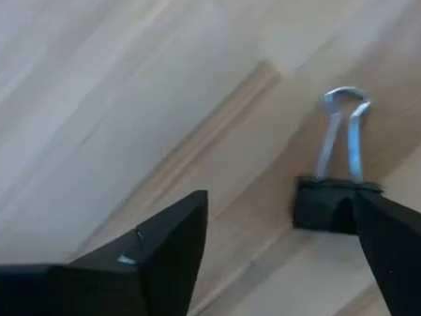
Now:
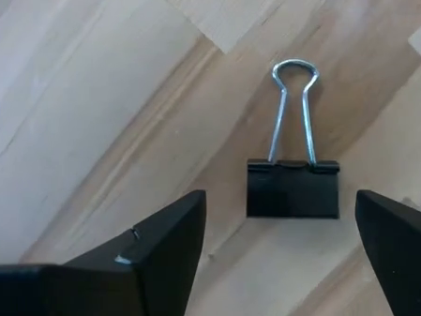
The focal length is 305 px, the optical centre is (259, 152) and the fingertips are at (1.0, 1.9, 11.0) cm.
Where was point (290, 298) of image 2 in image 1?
[322, 310]
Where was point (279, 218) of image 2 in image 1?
[322, 231]
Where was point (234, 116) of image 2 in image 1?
[287, 135]
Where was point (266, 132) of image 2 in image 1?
[316, 152]
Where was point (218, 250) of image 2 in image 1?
[259, 258]
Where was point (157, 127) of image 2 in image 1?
[218, 138]
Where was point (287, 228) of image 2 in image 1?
[328, 241]
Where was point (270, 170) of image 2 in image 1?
[316, 186]
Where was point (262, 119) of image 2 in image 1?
[312, 140]
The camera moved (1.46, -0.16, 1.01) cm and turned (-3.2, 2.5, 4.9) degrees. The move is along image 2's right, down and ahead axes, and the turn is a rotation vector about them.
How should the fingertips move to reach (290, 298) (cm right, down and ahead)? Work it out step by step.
In image 1: (322, 310)
Lens distortion: small
With the camera's turn undone = (322, 310) rotated by (3.2, -2.5, -4.9) degrees = (319, 283)
Shift in x = 319 - 290 = 29 px
Pixels from centre = 319 - 259 = 60 px
Depth = (focal length · move right - pixels from centre · move ahead) / shift = (305 · 1.46 - 60 · 1.01) / 29 = (445.3 - 60.6) / 29 = 384.7 / 29 = 13.3 cm
Right of the camera = (x - centre x) · depth / focal length = (290 - 259) · 13.3 / 305 = 1.4 cm
Down from the camera = (y - centre y) · depth / focal length = (298 - 152) · 13.3 / 305 = 6.4 cm
Offset = (right, down, depth) - fingertips = (1.4, 6.4, 13.3) - (1.0, 1.9, 11.0) = (0.4, 4.5, 2.3) cm
If I closed now, would that point be between the fingertips? no
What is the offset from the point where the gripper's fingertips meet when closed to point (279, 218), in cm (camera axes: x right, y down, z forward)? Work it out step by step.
In image 1: (322, 231)
Lens distortion: small
With the camera's turn undone = (322, 231) rotated by (3.2, -2.5, -4.9) degrees = (313, 208)
Shift in x = 313 - 279 = 34 px
Pixels from centre = 313 - 259 = 54 px
Depth = (focal length · move right - pixels from centre · move ahead) / shift = (305 · 1.46 - 54 · 1.01) / 34 = (445.3 - 54.54) / 34 = 390.76 / 34 = 11.5 cm
Right of the camera = (x - centre x) · depth / focal length = (279 - 259) · 11.5 / 305 = 0.8 cm
Down from the camera = (y - centre y) · depth / focal length = (218 - 152) · 11.5 / 305 = 2.5 cm
Offset = (right, down, depth) - fingertips = (0.8, 2.5, 11.5) - (1.0, 1.9, 11.0) = (-0.2, 0.6, 0.5) cm
If I closed now, would that point be between the fingertips? yes
